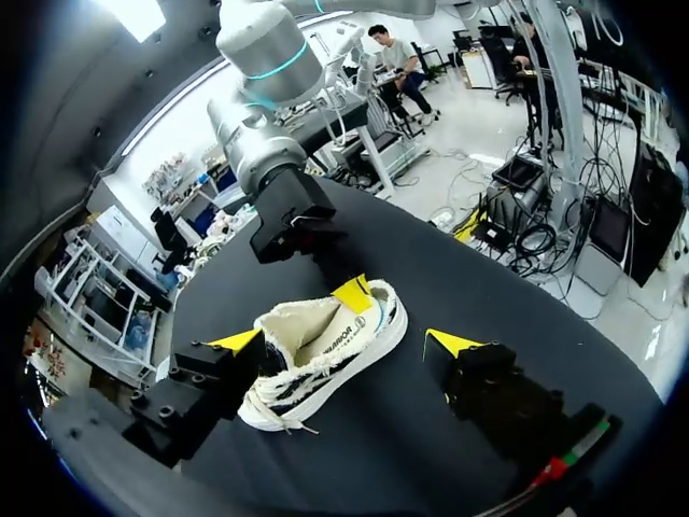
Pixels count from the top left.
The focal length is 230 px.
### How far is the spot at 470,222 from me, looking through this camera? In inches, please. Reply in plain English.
Looks like 45.1 inches.

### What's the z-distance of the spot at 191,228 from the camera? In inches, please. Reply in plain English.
The spot at 191,228 sits about 129.3 inches away.

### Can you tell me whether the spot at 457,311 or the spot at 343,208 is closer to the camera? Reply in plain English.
That's the spot at 457,311.

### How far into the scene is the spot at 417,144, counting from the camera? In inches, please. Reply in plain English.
About 69.6 inches.

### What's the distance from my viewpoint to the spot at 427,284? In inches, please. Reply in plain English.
Depth: 10.8 inches.

